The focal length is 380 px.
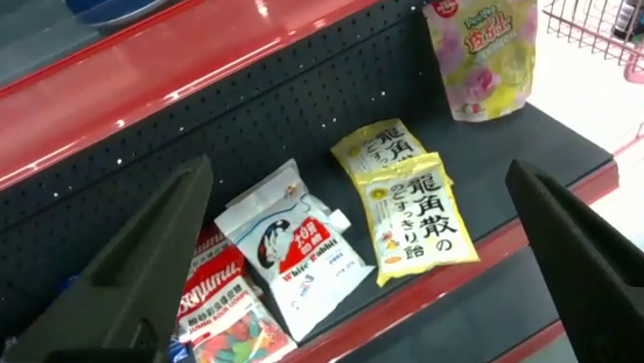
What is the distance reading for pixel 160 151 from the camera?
590mm

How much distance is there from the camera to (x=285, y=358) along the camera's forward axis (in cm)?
48.7

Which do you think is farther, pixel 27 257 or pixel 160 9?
pixel 27 257

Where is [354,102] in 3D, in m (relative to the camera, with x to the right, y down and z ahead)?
(0.055, -0.134, 0.653)

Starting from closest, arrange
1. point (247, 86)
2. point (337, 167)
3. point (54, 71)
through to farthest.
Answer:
point (54, 71) → point (247, 86) → point (337, 167)

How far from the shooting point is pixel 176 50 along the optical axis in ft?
0.633

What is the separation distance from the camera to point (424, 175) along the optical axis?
1.874 ft

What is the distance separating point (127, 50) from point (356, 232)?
42.2 centimetres

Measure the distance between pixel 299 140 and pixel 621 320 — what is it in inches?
23.69

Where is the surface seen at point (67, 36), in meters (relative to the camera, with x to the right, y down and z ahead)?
(-0.129, -0.073, 0.199)

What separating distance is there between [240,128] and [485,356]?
65.3 centimetres

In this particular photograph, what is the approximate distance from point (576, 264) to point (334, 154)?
58.7 cm

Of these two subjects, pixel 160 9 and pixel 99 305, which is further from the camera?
pixel 160 9

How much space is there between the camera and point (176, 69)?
0.195 metres

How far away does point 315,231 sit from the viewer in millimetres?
539

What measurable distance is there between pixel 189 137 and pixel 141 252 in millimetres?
533

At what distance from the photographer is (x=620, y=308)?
2.92 inches

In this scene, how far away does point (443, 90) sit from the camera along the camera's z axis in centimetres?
68.6

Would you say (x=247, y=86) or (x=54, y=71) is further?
(x=247, y=86)

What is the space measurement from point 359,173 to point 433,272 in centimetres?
19.5

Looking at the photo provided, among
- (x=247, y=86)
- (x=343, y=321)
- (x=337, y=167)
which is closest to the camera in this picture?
(x=343, y=321)

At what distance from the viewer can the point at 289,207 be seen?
0.572m

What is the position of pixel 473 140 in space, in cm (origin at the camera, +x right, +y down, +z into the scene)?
(24.5, -6.6, 61.9)
